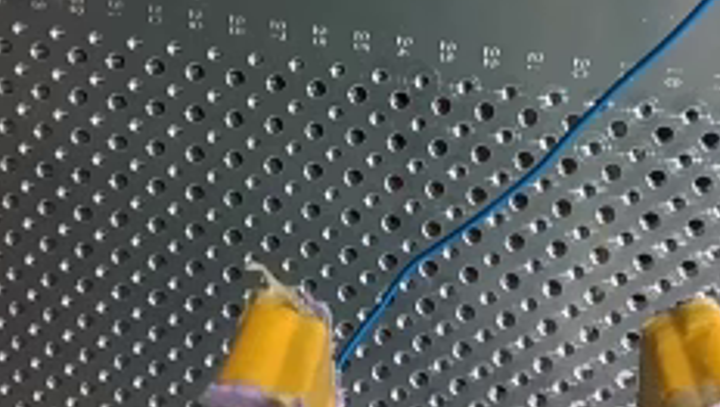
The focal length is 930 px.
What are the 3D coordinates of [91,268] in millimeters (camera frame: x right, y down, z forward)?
(-137, 33, 504)

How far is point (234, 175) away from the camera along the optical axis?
463 mm

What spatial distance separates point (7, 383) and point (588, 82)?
1.174ft

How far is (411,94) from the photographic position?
0.42m

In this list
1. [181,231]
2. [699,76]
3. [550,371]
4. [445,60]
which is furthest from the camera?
[181,231]

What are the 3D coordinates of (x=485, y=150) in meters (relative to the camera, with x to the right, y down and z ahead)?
(0.058, -0.024, 0.425)

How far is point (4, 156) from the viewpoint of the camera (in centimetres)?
49.9

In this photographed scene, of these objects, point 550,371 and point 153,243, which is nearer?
point 550,371

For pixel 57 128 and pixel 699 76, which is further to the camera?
pixel 57 128

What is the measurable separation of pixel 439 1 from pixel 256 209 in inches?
5.42

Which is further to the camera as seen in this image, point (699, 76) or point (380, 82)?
point (380, 82)

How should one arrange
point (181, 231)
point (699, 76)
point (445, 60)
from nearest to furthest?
point (699, 76)
point (445, 60)
point (181, 231)

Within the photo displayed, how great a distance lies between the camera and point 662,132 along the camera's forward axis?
0.40m

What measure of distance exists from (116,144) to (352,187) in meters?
0.12

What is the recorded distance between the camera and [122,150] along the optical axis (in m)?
0.48

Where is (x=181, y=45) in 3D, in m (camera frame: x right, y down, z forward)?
(-0.083, -0.074, 0.451)

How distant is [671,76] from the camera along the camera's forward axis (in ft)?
1.27

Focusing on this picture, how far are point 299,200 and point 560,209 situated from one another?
0.412ft

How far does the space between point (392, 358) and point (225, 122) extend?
0.14 m

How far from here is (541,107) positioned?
40.7cm

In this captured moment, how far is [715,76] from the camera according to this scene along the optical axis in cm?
38.0

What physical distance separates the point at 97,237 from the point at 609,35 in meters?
0.28

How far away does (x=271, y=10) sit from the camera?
1.419 ft
